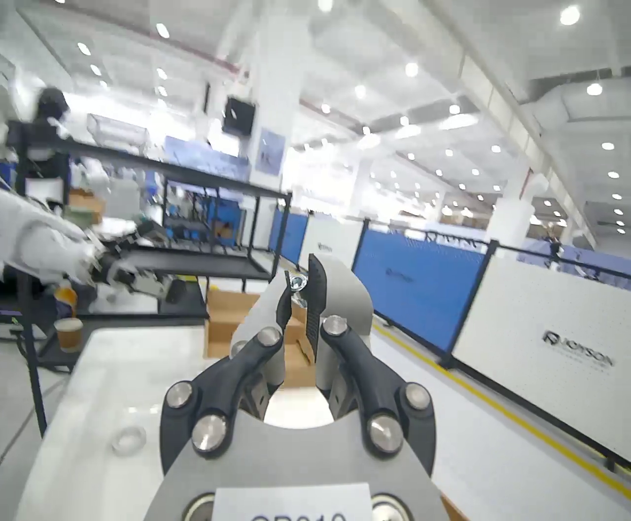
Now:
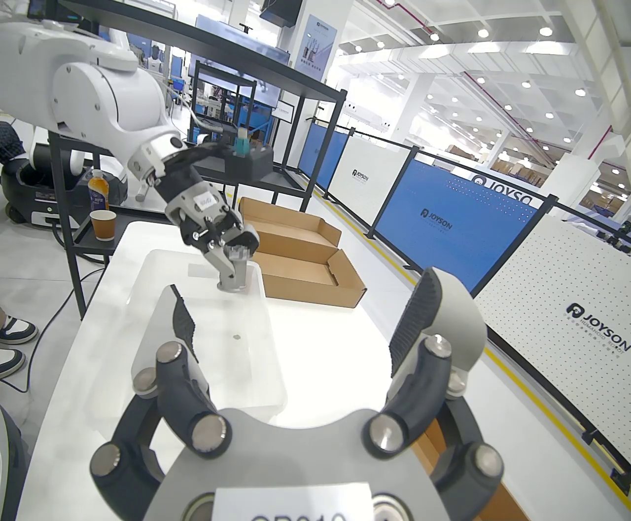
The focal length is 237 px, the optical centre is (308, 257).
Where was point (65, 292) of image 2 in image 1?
[25, 410]
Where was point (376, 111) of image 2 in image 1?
[331, 191]
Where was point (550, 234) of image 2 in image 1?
[504, 272]
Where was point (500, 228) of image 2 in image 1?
[459, 275]
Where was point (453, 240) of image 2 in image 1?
[423, 293]
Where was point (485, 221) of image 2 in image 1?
[444, 271]
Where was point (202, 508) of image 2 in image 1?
on the gripper
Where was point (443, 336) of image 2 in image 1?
moved
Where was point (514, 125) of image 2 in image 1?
[448, 185]
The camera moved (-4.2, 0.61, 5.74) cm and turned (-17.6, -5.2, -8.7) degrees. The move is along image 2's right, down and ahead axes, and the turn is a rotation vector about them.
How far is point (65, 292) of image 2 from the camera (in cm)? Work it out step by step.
In image 1: (25, 410)
Lens distortion: too large to triangulate
Depth: about 103.0 cm
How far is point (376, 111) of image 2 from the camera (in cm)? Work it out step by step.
In image 1: (331, 191)
Lens distortion: small
With the camera's turn undone = (331, 191) rotated by (17.6, 5.2, 8.7) degrees = (376, 108)
Disparity in y = 108 - 111 = -3 px, too small to triangulate
Depth: about 486.3 cm
